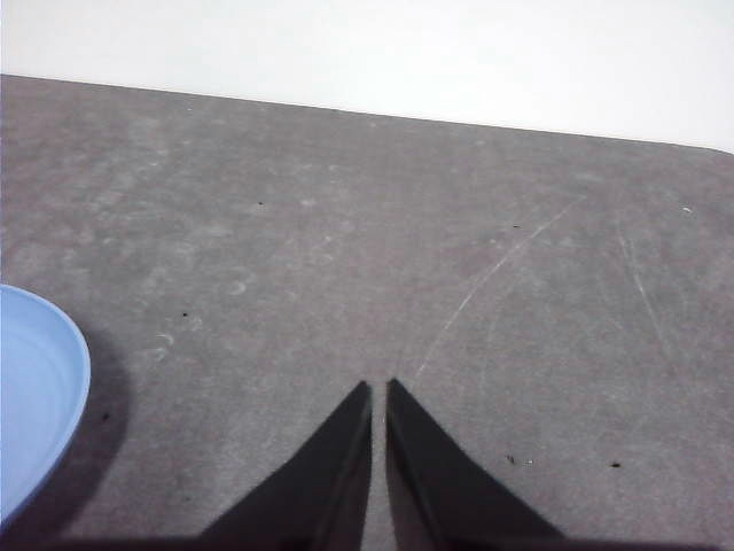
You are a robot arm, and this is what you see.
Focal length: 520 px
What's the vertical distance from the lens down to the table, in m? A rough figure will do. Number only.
0.21
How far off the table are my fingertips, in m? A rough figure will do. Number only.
0.12
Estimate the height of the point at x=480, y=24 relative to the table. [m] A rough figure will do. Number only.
0.12
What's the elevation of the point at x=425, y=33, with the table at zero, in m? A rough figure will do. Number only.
0.11
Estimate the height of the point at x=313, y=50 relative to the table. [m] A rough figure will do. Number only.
0.07
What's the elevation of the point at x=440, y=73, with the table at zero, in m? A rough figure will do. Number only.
0.06
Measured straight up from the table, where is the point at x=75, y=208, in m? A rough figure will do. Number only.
0.00
